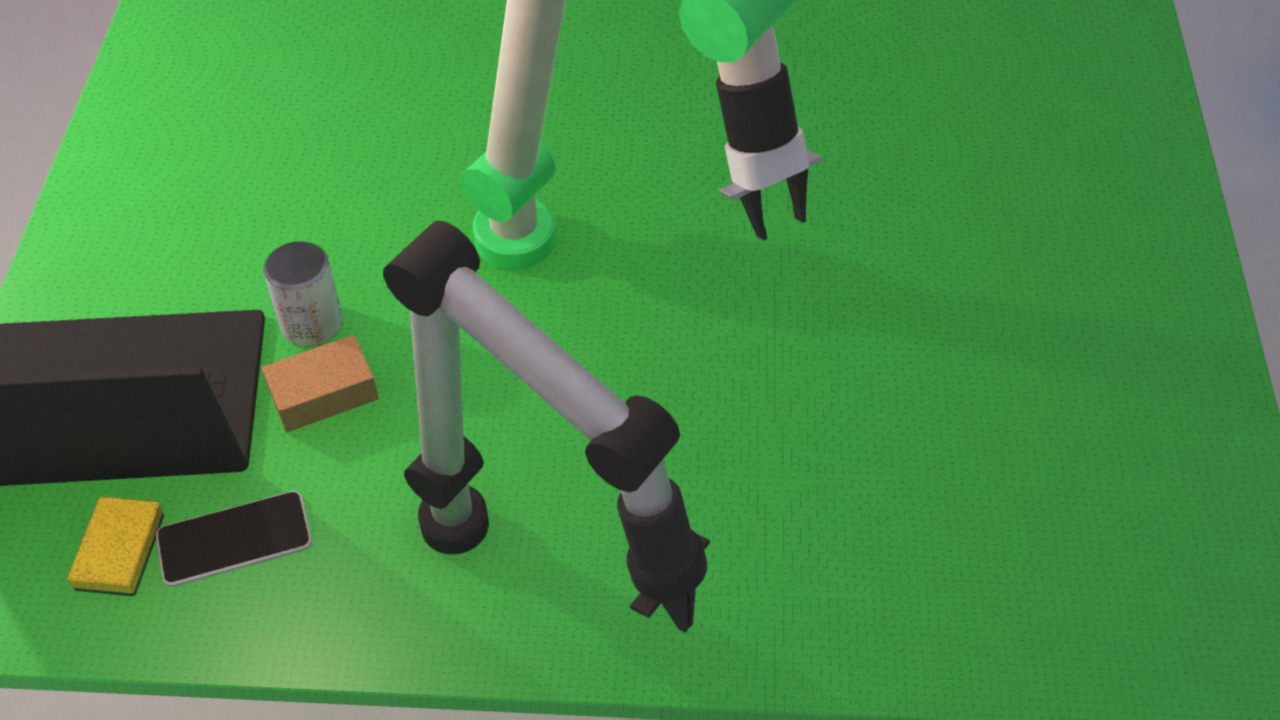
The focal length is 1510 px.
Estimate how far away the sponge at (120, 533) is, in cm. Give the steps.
Physical size ~ 10.5 cm
Endpoints: (99, 592), (132, 500)
Size in pixels = sqrt((132 - 99)**2 + (592 - 500)**2) = 98 px
Depth = focal length * physical size / size in pixels = 1510 * 10.5 / 98 = 161.8 cm
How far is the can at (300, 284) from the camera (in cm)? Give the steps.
Physical size ~ 12.3 cm
Endpoints: (290, 242), (316, 344)
Size in pixels = sqrt((316 - 290)**2 + (344 - 242)**2) = 105 px
Depth = focal length * physical size / size in pixels = 1510 * 12.3 / 105 = 176.9 cm
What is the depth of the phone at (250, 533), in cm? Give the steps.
Physical size ~ 15.5 cm
Endpoints: (160, 558), (306, 519)
Size in pixels = sqrt((306 - 160)**2 + (558 - 519)**2) = 151 px
Depth = focal length * physical size / size in pixels = 1510 * 15.5 / 151 = 155.0 cm
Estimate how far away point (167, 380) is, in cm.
148.7
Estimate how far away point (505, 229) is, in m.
1.82
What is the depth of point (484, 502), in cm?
160.2
